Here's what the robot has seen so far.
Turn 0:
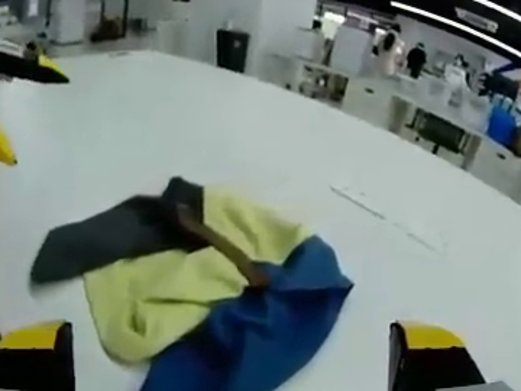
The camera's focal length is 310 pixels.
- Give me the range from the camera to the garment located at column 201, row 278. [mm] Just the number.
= 309
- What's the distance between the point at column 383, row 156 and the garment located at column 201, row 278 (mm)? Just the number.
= 676
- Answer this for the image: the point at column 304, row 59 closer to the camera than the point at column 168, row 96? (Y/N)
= N
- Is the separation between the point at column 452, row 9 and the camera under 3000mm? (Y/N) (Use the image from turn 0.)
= N
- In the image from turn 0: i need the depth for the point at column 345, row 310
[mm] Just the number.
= 344
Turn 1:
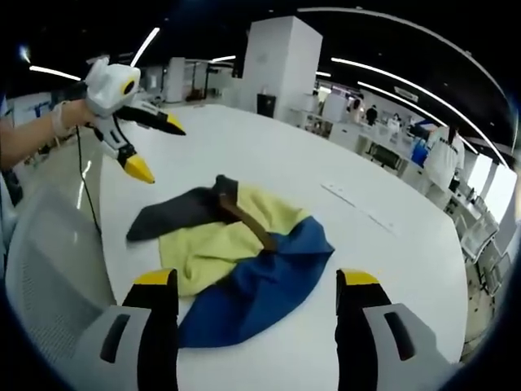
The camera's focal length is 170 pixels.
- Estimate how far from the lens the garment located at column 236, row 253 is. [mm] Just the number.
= 246
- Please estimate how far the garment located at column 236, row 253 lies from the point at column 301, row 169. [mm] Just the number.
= 417
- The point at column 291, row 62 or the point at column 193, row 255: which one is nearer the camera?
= point at column 193, row 255
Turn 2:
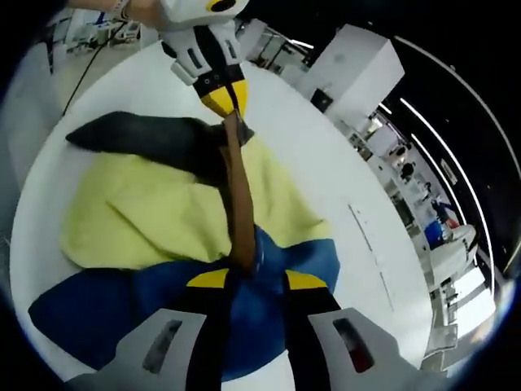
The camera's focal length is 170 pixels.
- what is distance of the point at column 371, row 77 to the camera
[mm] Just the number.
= 1824
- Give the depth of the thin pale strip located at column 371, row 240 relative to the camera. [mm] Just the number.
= 323
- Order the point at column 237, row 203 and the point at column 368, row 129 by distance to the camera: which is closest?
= point at column 237, row 203
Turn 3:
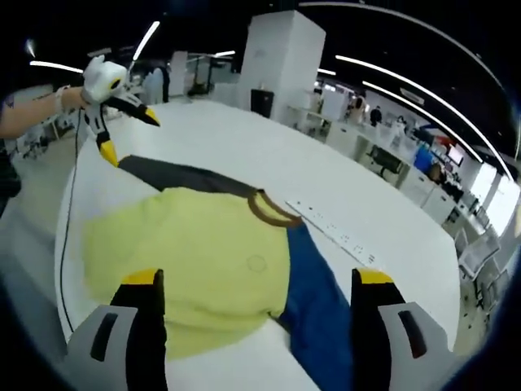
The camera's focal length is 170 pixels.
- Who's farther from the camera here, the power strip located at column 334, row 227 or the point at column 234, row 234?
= power strip located at column 334, row 227
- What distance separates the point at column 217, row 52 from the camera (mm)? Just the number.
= 4966
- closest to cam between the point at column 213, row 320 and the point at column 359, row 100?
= point at column 213, row 320
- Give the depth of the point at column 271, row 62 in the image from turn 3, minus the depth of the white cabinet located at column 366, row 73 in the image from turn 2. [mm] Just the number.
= 443
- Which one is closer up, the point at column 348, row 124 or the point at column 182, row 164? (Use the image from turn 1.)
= point at column 182, row 164
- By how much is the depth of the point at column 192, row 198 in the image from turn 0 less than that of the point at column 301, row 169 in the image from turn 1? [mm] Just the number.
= 207
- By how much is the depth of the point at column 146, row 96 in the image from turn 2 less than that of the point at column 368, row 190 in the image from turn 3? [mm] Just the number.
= 333
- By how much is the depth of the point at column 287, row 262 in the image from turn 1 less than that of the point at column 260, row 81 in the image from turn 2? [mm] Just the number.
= 508
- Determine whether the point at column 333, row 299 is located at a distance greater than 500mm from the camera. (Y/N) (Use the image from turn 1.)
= N
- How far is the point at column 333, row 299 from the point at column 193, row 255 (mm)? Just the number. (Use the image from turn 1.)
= 231
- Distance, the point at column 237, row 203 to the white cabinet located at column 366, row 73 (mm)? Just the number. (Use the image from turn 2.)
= 3061
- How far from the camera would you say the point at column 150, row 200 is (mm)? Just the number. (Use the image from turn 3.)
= 324
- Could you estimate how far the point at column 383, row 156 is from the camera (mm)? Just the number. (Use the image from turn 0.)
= 814
